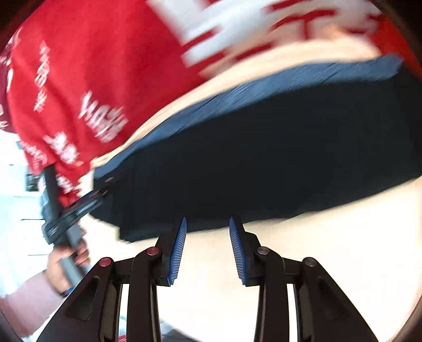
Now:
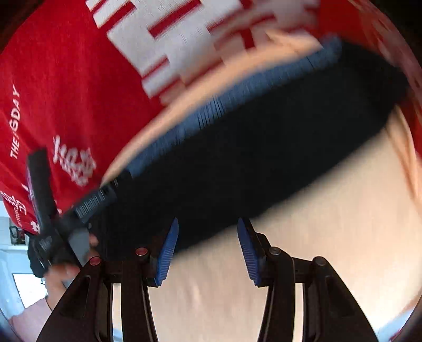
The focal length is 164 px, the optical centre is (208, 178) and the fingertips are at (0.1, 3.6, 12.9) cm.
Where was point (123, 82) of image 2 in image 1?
[162, 49]
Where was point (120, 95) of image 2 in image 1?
[157, 61]
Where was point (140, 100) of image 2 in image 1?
[179, 69]
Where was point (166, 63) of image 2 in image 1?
[210, 38]
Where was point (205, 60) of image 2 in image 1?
[253, 42]
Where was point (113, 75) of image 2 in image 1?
[152, 41]
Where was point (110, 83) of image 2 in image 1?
[148, 48]
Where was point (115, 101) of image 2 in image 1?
[152, 66]
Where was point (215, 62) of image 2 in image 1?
[263, 46]
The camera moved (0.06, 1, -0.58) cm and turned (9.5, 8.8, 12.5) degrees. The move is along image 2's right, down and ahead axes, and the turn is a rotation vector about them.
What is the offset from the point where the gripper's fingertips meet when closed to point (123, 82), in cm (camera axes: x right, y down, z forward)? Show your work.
Match in image 1: (162, 49)
Lens distortion: too large to triangulate
Depth by eye ≈ 17.8 cm
Right of the camera ≈ -11.9 cm
Down from the camera ≈ -13.5 cm
From the fingertips = (right, down, depth) - fingertips = (-11.9, -13.5, 17.8) - (0.1, 3.6, 12.9) = (-12.0, -17.1, 4.9) cm
Between the fingers? no
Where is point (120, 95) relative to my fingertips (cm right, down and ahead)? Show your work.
Match in image 1: (157, 61)
Lens distortion: too large to triangulate
Depth by eye ≈ 19.3 cm
Right of the camera ≈ -13.0 cm
Down from the camera ≈ -12.2 cm
From the fingertips = (right, down, depth) - fingertips = (-13.0, -12.2, 19.3) - (0.1, 3.6, 12.9) = (-13.1, -15.8, 6.4) cm
Between the fingers? no
